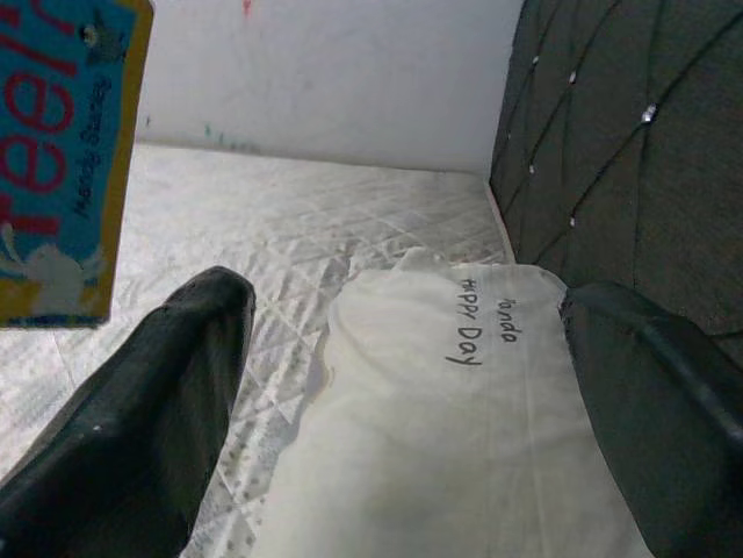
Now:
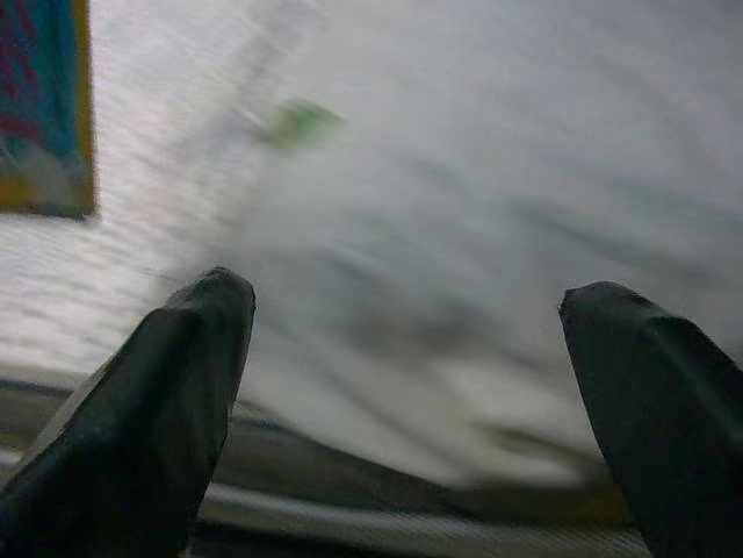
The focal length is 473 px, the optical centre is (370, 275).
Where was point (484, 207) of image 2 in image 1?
out of view
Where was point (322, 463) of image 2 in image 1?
out of view
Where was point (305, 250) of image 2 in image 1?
out of view
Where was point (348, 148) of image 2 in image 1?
out of view
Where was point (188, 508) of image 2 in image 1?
on the gripper
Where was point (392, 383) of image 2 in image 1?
out of view
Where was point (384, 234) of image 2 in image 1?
out of view
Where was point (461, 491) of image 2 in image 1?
out of view
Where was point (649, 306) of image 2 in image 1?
on the gripper
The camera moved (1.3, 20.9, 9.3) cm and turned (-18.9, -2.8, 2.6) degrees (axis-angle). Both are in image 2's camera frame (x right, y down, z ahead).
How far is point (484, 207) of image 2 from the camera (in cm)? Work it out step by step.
Same point in image 1: out of view, so can't triangulate
Depth by eye ≈ 18.2 cm
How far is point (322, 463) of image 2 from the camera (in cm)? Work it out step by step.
Same point in image 1: out of view, so can't triangulate
Depth by eye ≈ 25.8 cm
